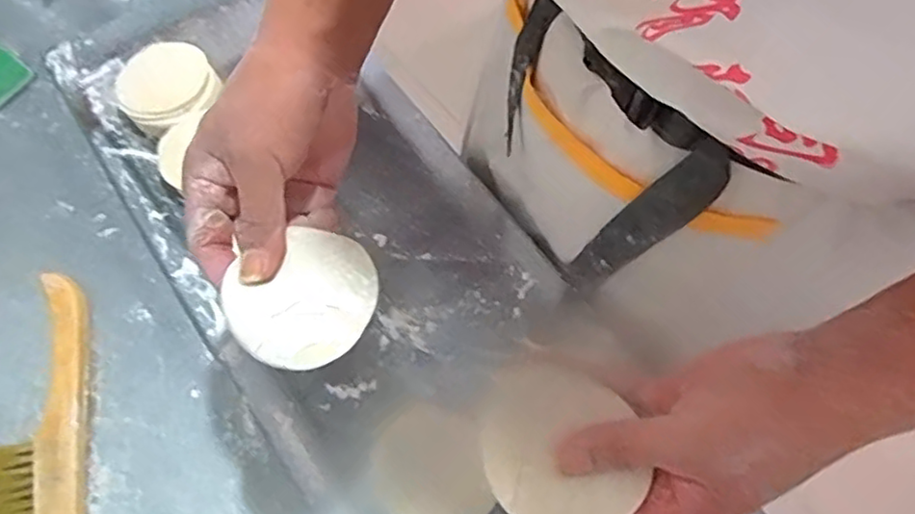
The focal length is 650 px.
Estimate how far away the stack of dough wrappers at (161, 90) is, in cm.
61.7
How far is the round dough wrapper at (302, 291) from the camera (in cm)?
35.6
